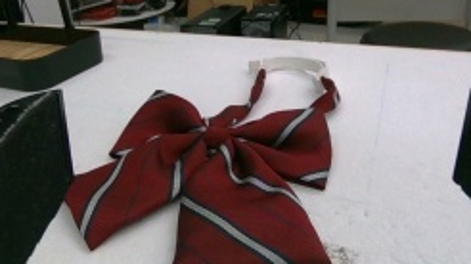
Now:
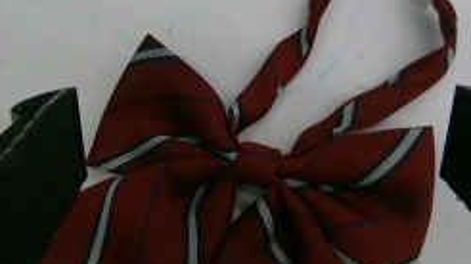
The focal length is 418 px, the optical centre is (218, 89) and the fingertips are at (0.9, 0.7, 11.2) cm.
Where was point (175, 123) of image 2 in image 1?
[169, 127]
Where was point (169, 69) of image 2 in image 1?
[167, 99]
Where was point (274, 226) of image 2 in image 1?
[231, 159]
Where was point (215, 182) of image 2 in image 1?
[193, 145]
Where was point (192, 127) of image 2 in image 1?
[180, 124]
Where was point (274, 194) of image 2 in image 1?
[231, 144]
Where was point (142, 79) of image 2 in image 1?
[151, 108]
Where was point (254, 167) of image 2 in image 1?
[215, 132]
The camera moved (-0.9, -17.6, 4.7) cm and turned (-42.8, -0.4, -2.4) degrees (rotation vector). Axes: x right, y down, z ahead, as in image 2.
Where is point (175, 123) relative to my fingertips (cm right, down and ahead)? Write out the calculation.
Same point in image 1: (169, 127)
Lens distortion: small
With the camera's turn undone = (169, 127) rotated by (42.8, 0.4, 2.4) degrees = (166, -236)
Shift in y = -236 - 123 = -359 px
Pixels from centre = -236 - 89 = -325 px
Depth = (focal length * move down - pixels from centre * move ahead) / shift = (418 * (-17.6) - (-325) * 4.7) / (-359) = (-7356.8 - (-1527.5)) / (-359) = -5829.3 / (-359) = 16.2 cm
Right of the camera = (x - centre x) * depth / focal length = (175 - 218) * 16.2 / 418 = -1.7 cm
Down from the camera = (y - centre y) * depth / focal length = (123 - 89) * 16.2 / 418 = 1.3 cm
Offset = (right, down, depth) - fingertips = (-1.7, 1.3, 16.2) - (0.9, 0.7, 11.2) = (-2.6, 0.6, 5.0) cm
Would the fingertips close on that exact spot? no
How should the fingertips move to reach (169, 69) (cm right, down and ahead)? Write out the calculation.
Same point in image 1: (167, 99)
Lens distortion: small
With the camera's turn undone = (167, 99) rotated by (42.8, 0.4, 2.4) degrees = (161, -283)
Shift in y = -283 - 69 = -352 px
Pixels from centre = -283 - 89 = -372 px
Depth = (focal length * move down - pixels from centre * move ahead) / shift = (418 * (-17.6) - (-372) * 4.7) / (-352) = (-7356.8 - (-1748.4)) / (-352) = -5608.4 / (-352) = 15.9 cm
Right of the camera = (x - centre x) * depth / focal length = (169 - 218) * 15.9 / 418 = -1.9 cm
Down from the camera = (y - centre y) * depth / focal length = (69 - 89) * 15.9 / 418 = -0.8 cm
Offset = (right, down, depth) - fingertips = (-1.9, -0.8, 15.9) - (0.9, 0.7, 11.2) = (-2.8, -1.5, 4.7) cm
Would the fingertips close on that exact spot? no
